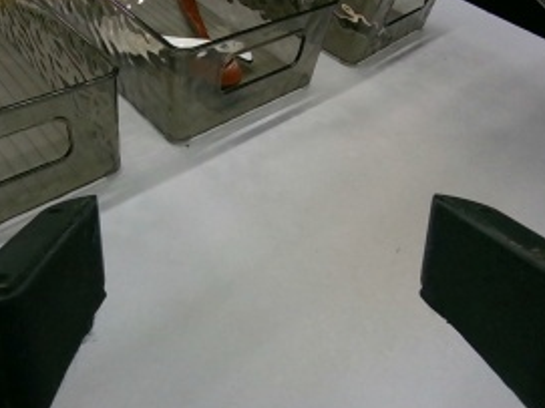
Ranking the surface at (x=517, y=199) and the surface at (x=264, y=260) by distance from the camera, which comes out farther? Answer: surface at (x=517, y=199)
So how far away from us is the surface at (x=503, y=107) in this picture in millimeters? Number only. Answer: 424
Please report how much more distance separates the camera from the surface at (x=360, y=151) than from the surface at (x=344, y=346). Answer in millimeters. Number only. Answer: 105
The surface at (x=123, y=47) is how far from the camera in millimeters? Number only. Answer: 290
What depth does the camera see the surface at (x=304, y=39) at in millimeters? Number only. Answer: 328
What's the spatial distance between the surface at (x=517, y=199) and the surface at (x=123, y=47) in millimeters? Number only. Answer: 307
